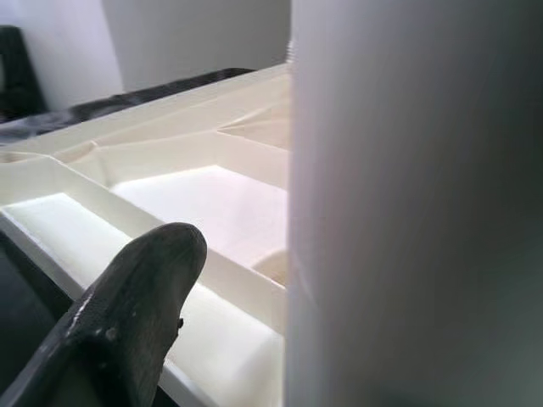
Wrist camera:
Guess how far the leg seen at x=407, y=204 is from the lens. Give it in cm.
7.8 cm.
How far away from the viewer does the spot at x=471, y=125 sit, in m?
0.068 m.
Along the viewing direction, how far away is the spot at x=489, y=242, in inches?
2.7 in.
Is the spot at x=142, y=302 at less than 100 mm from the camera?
Yes.
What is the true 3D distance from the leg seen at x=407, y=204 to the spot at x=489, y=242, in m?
0.017 m.
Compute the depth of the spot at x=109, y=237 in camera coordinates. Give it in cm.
17.3 cm.
